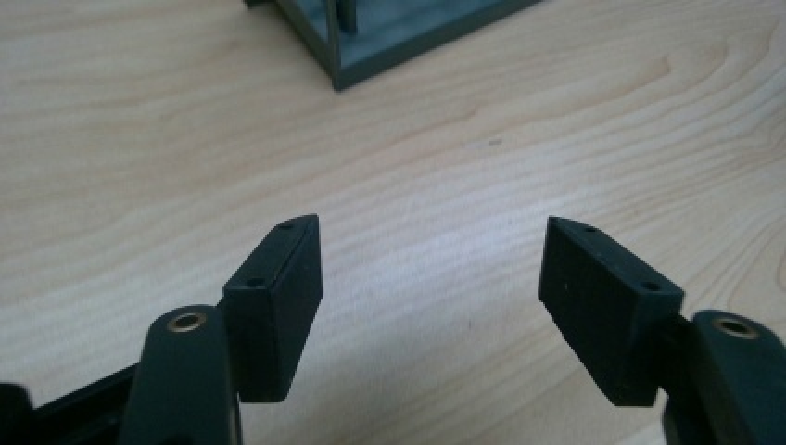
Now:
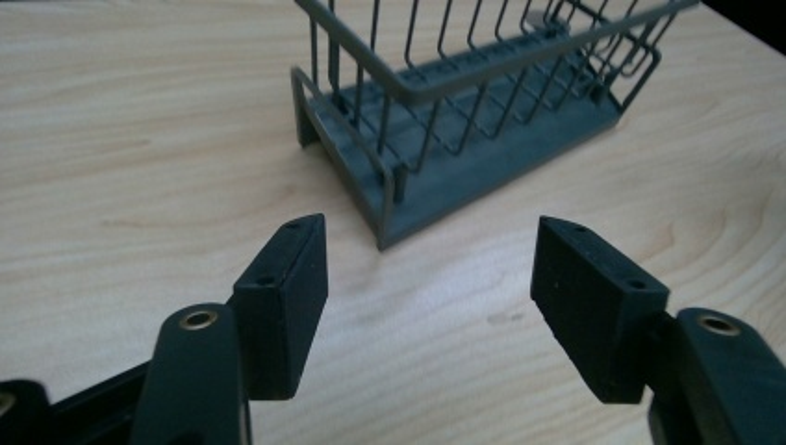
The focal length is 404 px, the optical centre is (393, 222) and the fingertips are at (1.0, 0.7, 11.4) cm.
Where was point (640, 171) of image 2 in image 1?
[628, 12]
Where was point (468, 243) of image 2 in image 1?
[437, 81]
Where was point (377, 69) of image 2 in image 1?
out of view
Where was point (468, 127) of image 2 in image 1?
out of view
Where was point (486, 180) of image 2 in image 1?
[453, 13]
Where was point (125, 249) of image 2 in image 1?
[45, 104]
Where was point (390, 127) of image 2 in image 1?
out of view
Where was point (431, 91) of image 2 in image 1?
out of view
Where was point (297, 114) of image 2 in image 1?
out of view
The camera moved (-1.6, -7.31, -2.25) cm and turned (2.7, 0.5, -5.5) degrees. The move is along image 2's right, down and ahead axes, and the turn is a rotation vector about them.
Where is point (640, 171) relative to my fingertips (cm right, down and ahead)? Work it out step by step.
In image 1: (628, 12)
Lens distortion: small
Without the rotation = (628, 12) rotated by (-2.7, -0.5, 5.5) degrees = (636, 59)
Parallax in y = 59 - 171 = -112 px
Pixels from centre = 59 - 222 = -163 px
Depth = (focal length * move down - pixels from centre * move ahead) / parallax = (404 * (-7.31) - (-163) * (-2.25)) / (-112) = (-2953.24 - 366.75) / (-112) = -3319.99 / (-112) = 29.6 cm
Right of the camera ~ 18.3 cm
Down from the camera ~ -3.8 cm
From the fingertips = (right, down, depth) - fingertips = (18.3, -3.8, 29.6) - (1.0, 0.7, 11.4) = (17.3, -4.5, 18.2) cm
Would the fingertips close on that exact spot? no
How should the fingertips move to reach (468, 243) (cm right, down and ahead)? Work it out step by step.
In image 1: (437, 81)
Lens distortion: small
Without the rotation = (437, 81) rotated by (-2.7, -0.5, 5.5) degrees = (445, 107)
Parallax in y = 107 - 243 = -136 px
Pixels from centre = 107 - 222 = -115 px
Depth = (focal length * move down - pixels from centre * move ahead) / parallax = (404 * (-7.31) - (-115) * (-2.25)) / (-136) = (-2953.24 - 258.75) / (-136) = -3211.99 / (-136) = 23.6 cm
Right of the camera = (x - centre x) * depth / focal length = (468 - 393) * 23.6 / 404 = 4.4 cm
Down from the camera = (y - centre y) * depth / focal length = (243 - 222) * 23.6 / 404 = 1.2 cm
From the fingertips = (right, down, depth) - fingertips = (4.4, 1.2, 23.6) - (1.0, 0.7, 11.4) = (3.4, 0.5, 12.2) cm
Would the fingertips close on that exact spot? no
